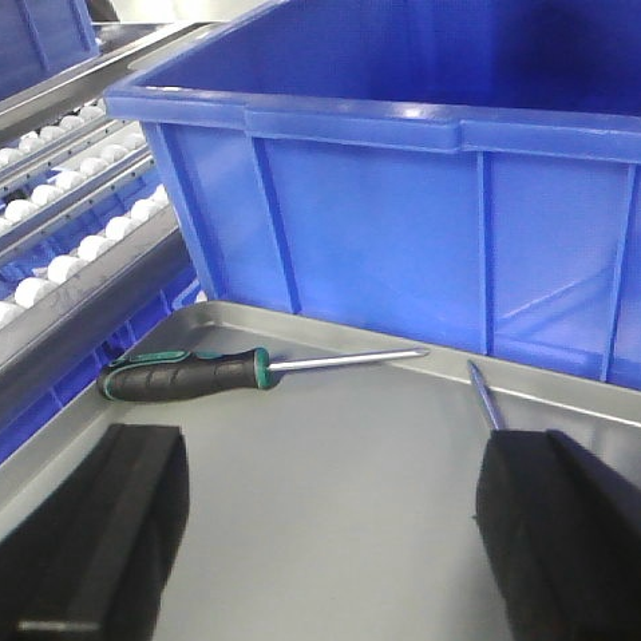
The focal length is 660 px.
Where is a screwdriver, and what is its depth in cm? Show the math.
Location: (173, 375)
Edges: (261, 348), (264, 388)
Size in the image = √((264 - 261)² + (388 - 348)²) = 40 px
Real size ≈ 2.5 cm
Distance = focal length × real size / size in the image = 660 × 2.5 / 40 = 41.2 cm
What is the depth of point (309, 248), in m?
0.415
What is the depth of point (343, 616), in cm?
29.4
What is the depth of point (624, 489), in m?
0.094
